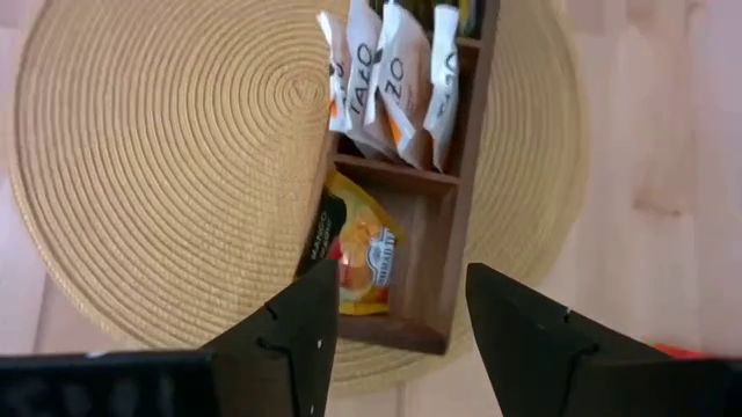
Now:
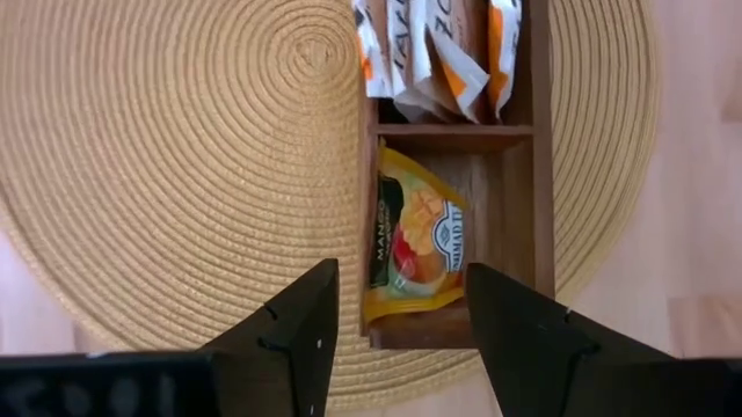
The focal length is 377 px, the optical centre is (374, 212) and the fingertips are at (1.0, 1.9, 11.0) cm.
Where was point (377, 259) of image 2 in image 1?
[310, 257]
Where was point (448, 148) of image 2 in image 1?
[394, 185]
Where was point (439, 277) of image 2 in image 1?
[365, 288]
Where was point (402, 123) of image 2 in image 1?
[356, 156]
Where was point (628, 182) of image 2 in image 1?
[547, 243]
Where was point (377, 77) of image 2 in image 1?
[339, 116]
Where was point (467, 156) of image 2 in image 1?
[414, 196]
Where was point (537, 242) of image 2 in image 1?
[445, 275]
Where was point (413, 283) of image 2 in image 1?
[342, 287]
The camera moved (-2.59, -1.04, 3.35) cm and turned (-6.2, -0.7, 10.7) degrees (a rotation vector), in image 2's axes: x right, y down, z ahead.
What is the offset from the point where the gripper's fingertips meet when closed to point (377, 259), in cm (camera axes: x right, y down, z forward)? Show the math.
Same point in image 1: (310, 257)
Lens distortion: small
Without the rotation = (310, 257) rotated by (6.2, 0.7, -10.7) degrees = (321, 227)
Shift in x = 321 - 377 = -56 px
Pixels from centre = 321 - 374 = -53 px
Depth = (focal length * move right - pixels from centre * move ahead) / shift = (377 * (-2.59) - (-53) * 3.35) / (-56) = (-976.43 - (-177.55)) / (-56) = -798.88 / (-56) = 14.3 cm
Right of the camera = (x - centre x) * depth / focal length = (377 - 374) * 14.3 / 377 = 0.1 cm
Down from the camera = (y - centre y) * depth / focal length = (259 - 212) * 14.3 / 377 = 1.8 cm
Offset = (right, down, depth) - fingertips = (0.1, 1.8, 14.3) - (1.0, 1.9, 11.0) = (-0.9, -0.1, 3.3) cm
Between the fingers? no
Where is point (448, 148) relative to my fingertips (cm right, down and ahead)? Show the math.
Same point in image 1: (394, 185)
Lens distortion: small
Without the rotation = (394, 185) rotated by (6.2, 0.7, -10.7) degrees = (390, 140)
Shift in x = 390 - 448 = -58 px
Pixels from centre = 390 - 374 = 16 px
Depth = (focal length * move right - pixels from centre * move ahead) / shift = (377 * (-2.59) - 16 * 3.35) / (-58) = (-976.43 - 53.6) / (-58) = -1030.03 / (-58) = 17.8 cm
Right of the camera = (x - centre x) * depth / focal length = (448 - 374) * 17.8 / 377 = 3.5 cm
Down from the camera = (y - centre y) * depth / focal length = (148 - 212) * 17.8 / 377 = -3.0 cm
Offset = (right, down, depth) - fingertips = (3.5, -3.0, 17.8) - (1.0, 1.9, 11.0) = (2.5, -4.9, 6.8) cm
Between the fingers? no
